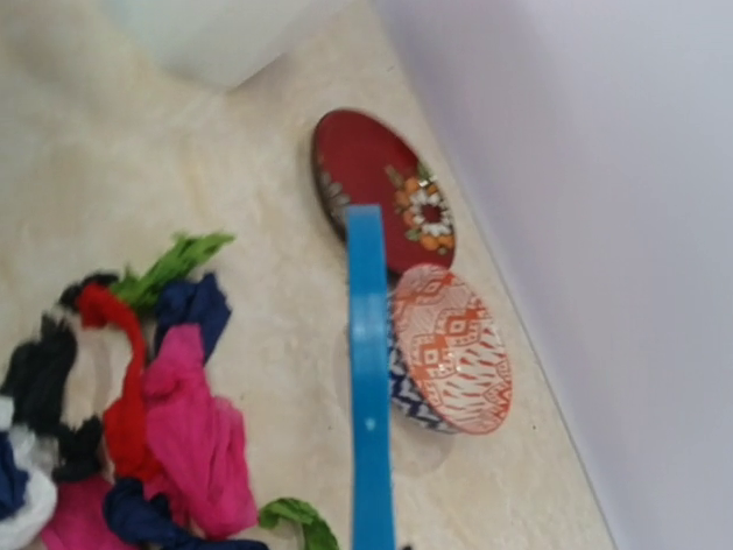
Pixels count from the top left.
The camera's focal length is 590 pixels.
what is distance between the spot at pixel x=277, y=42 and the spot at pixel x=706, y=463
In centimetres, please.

51.5

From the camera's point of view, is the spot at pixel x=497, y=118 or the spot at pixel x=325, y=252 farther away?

spot at pixel x=497, y=118

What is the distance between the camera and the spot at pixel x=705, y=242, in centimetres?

49.1

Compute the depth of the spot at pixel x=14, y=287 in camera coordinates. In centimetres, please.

25.1

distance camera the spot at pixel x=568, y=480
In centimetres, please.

51.4

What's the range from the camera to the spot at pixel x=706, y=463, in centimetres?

49.6

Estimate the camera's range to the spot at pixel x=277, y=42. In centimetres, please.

38.4

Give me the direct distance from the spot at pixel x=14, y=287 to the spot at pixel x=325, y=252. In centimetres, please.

21.5

